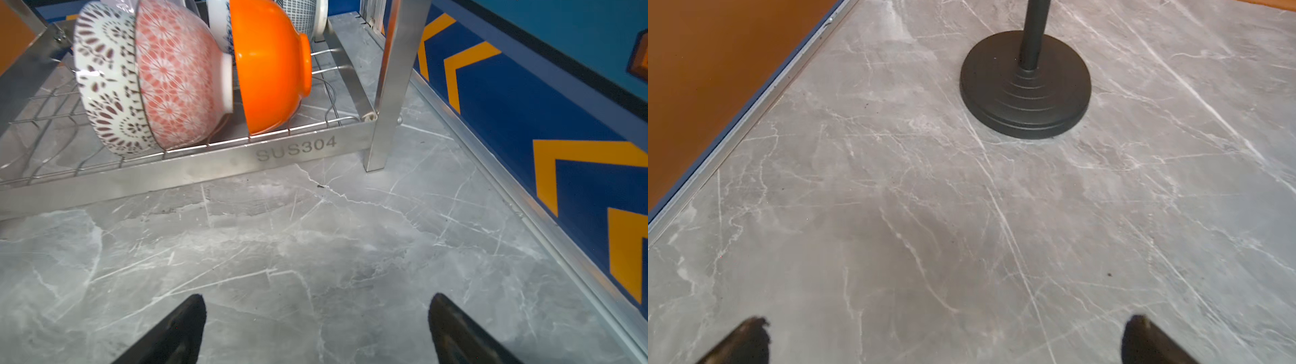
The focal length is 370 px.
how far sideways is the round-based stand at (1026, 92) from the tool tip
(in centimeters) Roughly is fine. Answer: 6 cm right
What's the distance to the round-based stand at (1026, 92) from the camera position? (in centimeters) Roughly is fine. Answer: ~30 cm
